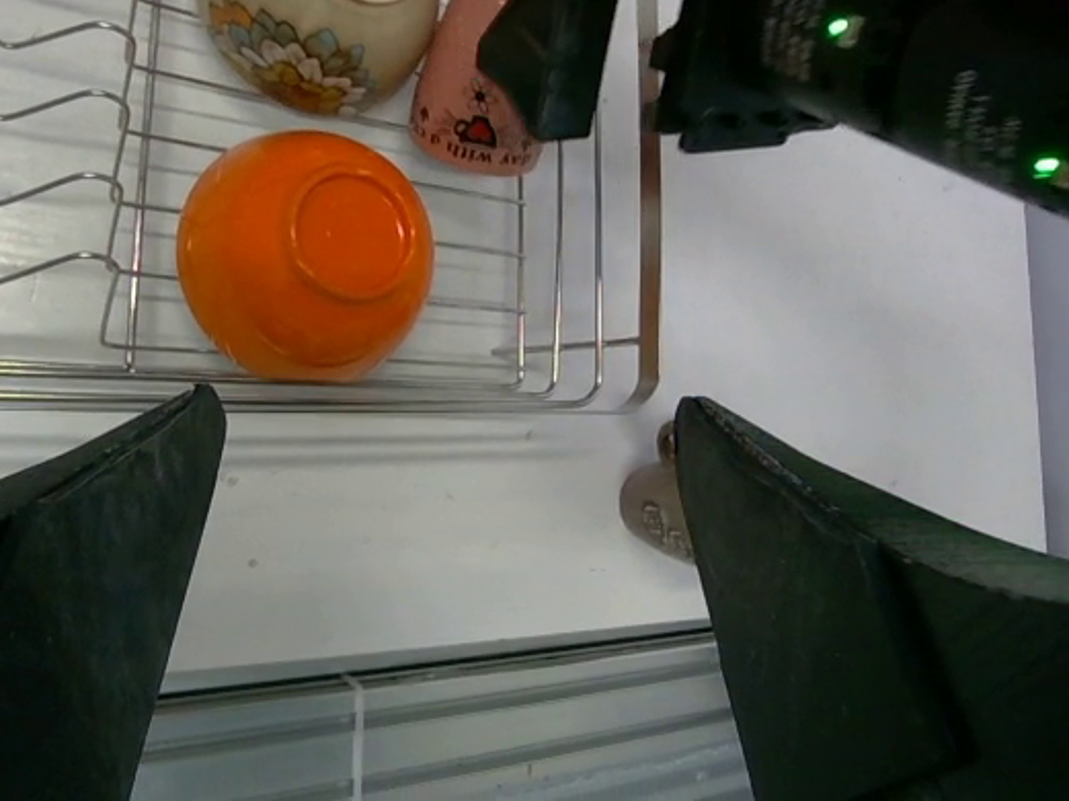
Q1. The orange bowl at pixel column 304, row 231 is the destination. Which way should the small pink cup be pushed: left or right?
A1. Left

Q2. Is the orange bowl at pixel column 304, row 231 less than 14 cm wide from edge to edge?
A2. Yes

